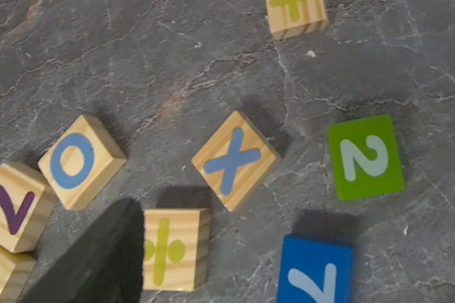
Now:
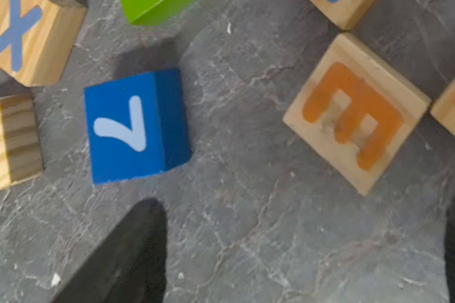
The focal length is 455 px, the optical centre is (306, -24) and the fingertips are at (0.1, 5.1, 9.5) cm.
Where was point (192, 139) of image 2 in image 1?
out of view
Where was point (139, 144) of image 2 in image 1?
out of view
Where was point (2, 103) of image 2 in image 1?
[200, 215]
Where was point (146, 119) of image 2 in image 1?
[337, 287]
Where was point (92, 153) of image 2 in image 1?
[278, 294]
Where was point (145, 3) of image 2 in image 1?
[359, 191]
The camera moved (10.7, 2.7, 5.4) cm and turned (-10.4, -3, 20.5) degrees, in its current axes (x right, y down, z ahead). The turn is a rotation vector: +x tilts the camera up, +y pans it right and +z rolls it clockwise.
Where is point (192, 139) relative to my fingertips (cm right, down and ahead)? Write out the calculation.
Same point in image 1: out of view, so can't triangulate
Depth ≈ 15.5 cm
Right of the camera ≈ -3.9 cm
Down from the camera ≈ 5.2 cm
From the fingertips = (right, down, depth) - fingertips = (-3.9, 5.2, 15.5) - (0.1, 5.1, 9.5) = (-4.0, 0.1, 6.0) cm
Between the fingers? no
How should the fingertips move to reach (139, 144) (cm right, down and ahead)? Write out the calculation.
Same point in image 1: out of view, so can't triangulate
Depth ≈ 14.4 cm
Right of the camera ≈ -5.3 cm
Down from the camera ≈ 5.0 cm
From the fingertips = (right, down, depth) - fingertips = (-5.3, 5.0, 14.4) - (0.1, 5.1, 9.5) = (-5.4, -0.1, 4.9) cm
Between the fingers? no
